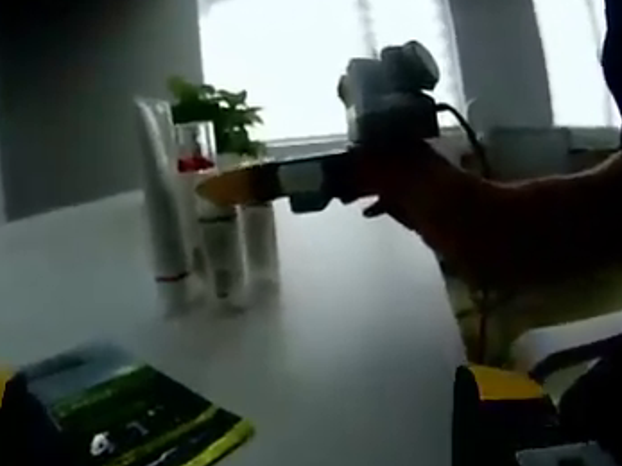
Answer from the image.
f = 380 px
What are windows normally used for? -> Letting in light and air
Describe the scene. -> A dim room with bright windows has a white table holding several upright tubes or bottles and a leafy green plant. A person's arm reaches in from the right, with a dark hand-held device over the table. A flat green and black packet lies at the near left.
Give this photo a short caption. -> Arm reaching over tubes on a white table
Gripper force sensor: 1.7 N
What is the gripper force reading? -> 1.7 N
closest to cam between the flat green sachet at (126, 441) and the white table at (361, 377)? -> The flat green sachet at (126, 441) and the white table at (361, 377) differ in depth, and the closer of them is the flat green sachet.
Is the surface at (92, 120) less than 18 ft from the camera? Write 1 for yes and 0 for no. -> 1
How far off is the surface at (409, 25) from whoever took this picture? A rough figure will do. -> The distance from the camera to the surface at (409, 25) is 7 ft.
